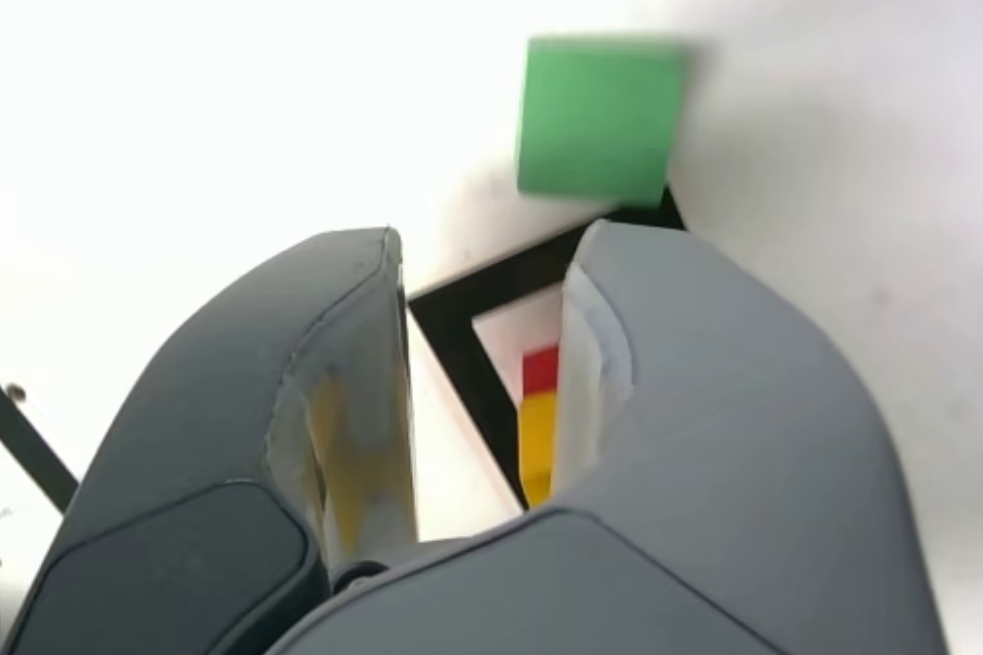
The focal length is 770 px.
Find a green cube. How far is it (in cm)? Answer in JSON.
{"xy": [601, 113], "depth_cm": 20.4}
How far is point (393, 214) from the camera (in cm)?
26.5
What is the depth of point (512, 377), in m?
0.286
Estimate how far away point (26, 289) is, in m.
0.298
